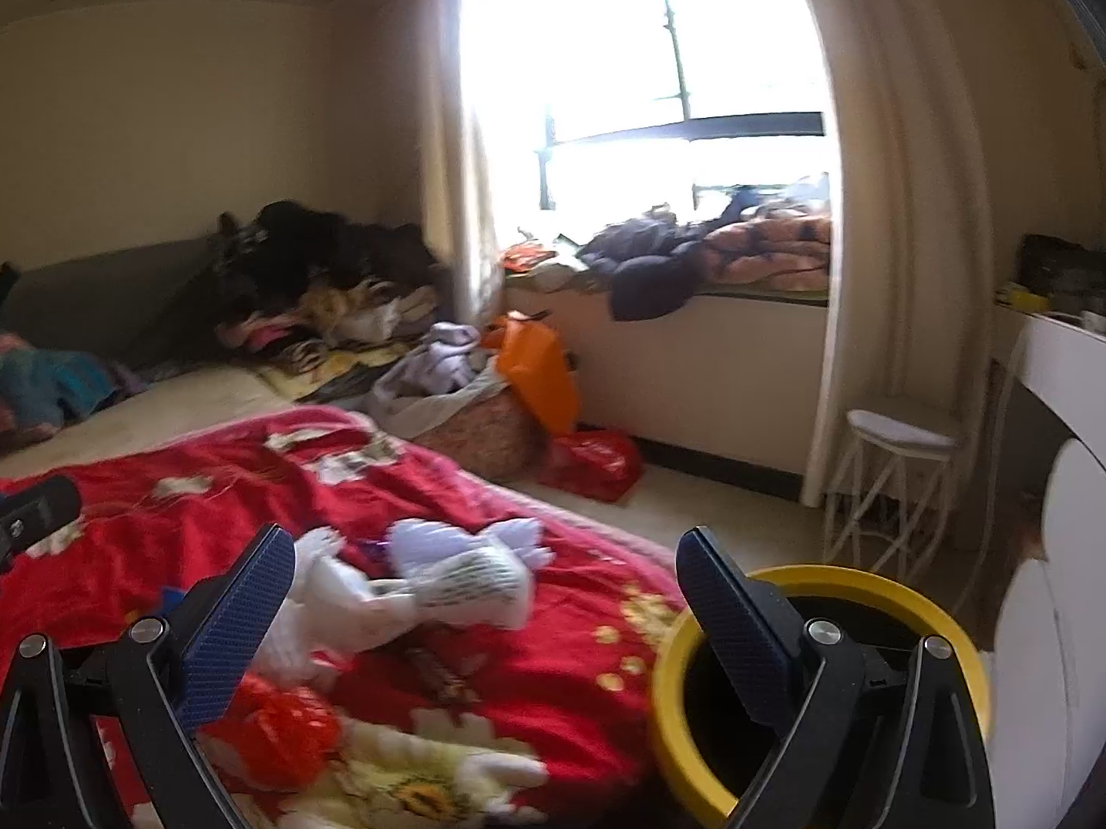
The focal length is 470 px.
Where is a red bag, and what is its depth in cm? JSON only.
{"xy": [589, 457], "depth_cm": 158.7}
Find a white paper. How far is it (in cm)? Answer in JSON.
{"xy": [458, 576], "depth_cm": 30.1}
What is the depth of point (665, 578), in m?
0.40
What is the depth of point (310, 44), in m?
2.22
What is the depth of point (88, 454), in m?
0.85
